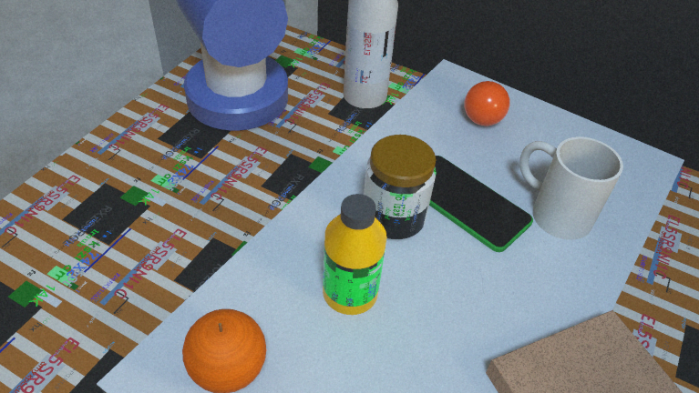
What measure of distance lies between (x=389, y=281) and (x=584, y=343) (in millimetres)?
191

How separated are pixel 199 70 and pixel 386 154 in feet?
1.05

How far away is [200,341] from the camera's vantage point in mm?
509

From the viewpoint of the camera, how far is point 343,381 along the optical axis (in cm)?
55.9

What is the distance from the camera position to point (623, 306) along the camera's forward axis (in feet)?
2.08

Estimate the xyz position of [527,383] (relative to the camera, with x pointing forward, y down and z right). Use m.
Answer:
(0.539, 0.161, 0.153)

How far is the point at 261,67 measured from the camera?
30.20 inches

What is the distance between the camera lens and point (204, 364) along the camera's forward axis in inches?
19.79

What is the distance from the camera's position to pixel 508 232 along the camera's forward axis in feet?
2.23

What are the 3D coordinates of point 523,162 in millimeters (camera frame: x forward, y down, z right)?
(702, -39, 196)

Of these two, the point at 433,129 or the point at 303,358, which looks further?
the point at 433,129

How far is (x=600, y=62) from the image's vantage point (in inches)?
39.30

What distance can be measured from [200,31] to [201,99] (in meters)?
0.11

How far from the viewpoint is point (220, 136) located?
0.77 m

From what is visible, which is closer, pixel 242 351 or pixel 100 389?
pixel 242 351

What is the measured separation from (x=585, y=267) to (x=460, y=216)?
0.459 ft

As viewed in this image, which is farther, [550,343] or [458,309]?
[458,309]

